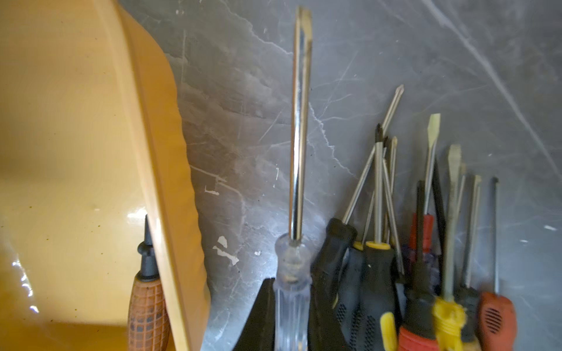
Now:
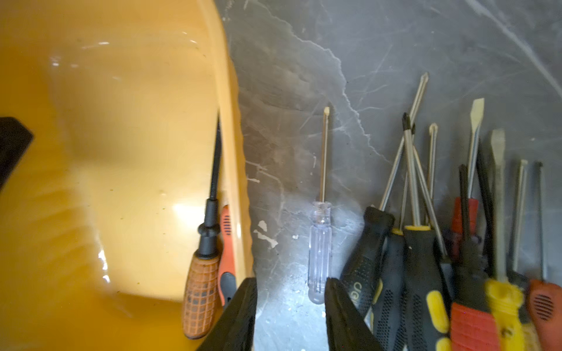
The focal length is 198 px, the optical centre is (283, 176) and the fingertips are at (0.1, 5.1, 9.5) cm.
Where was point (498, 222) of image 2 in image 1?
[450, 241]
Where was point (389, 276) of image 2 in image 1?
[345, 291]
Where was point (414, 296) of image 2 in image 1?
[367, 317]
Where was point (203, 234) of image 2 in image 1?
[144, 254]
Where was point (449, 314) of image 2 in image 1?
[398, 337]
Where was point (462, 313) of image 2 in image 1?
[407, 339]
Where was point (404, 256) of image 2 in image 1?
[363, 273]
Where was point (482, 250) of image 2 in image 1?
[436, 266]
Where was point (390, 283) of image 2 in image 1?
[345, 298]
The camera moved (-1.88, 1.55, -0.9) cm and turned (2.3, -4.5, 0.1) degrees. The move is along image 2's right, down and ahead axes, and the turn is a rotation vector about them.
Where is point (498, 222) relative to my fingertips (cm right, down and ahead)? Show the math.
In image 1: (450, 241)
Lens distortion: small
Without the rotation = (450, 241) rotated by (-2.3, 4.5, -0.1) degrees = (482, 255)
Shift in y = 255 - 222 = 33 px
Pixels from centre = 255 - 176 = 79 px
Depth = (focal length * move down - pixels from centre * move ahead) / shift = (198 * 1.55 - 79 * (-0.9)) / 33 = (306.9 - (-71.1)) / 33 = 378 / 33 = 11.5 cm
Right of the camera ≈ 12.6 cm
Down from the camera ≈ 2.5 cm
From the fingertips = (right, down, depth) - fingertips = (12.6, 2.5, 11.5) - (0.1, 5.1, 9.5) = (12.5, -2.6, 2.0) cm
Would the fingertips close on that exact spot? no
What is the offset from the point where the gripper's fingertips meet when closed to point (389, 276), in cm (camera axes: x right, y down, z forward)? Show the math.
In image 1: (345, 291)
Lens distortion: small
Without the rotation = (345, 291) rotated by (-2.3, 4.5, -0.1) degrees = (365, 305)
Shift in y = 305 - 276 = 29 px
Pixels from centre = 305 - 176 = 129 px
Depth = (focal length * move down - pixels from centre * move ahead) / shift = (198 * 1.55 - 129 * (-0.9)) / 29 = (306.9 - (-116.1)) / 29 = 423 / 29 = 14.6 cm
Right of the camera ≈ 7.8 cm
Down from the camera ≈ 6.9 cm
From the fingertips = (right, down, depth) - fingertips = (7.8, 6.9, 14.6) - (0.1, 5.1, 9.5) = (7.7, 1.8, 5.1) cm
Would the fingertips close on that exact spot? no
